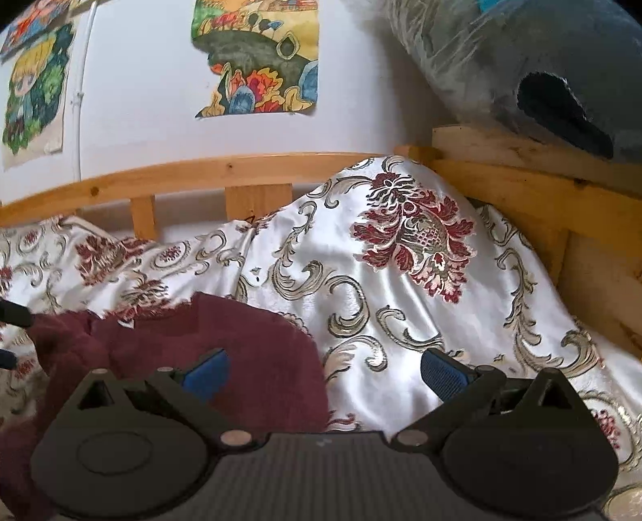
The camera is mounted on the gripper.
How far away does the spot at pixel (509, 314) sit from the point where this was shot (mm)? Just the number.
248
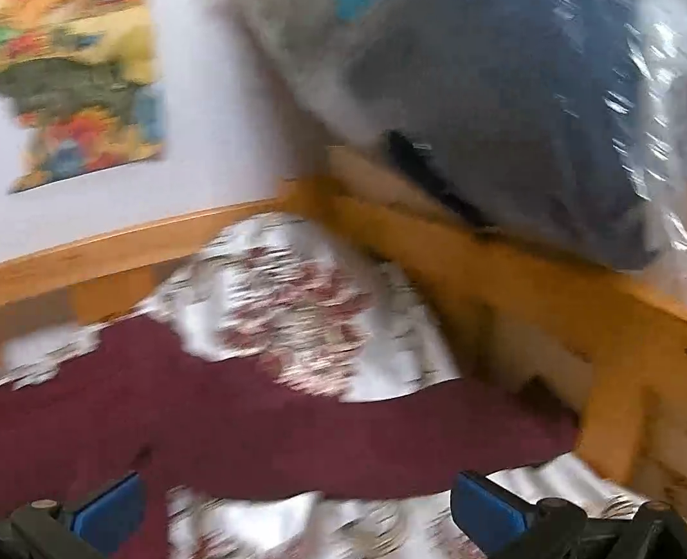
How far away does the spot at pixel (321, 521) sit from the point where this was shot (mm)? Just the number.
300
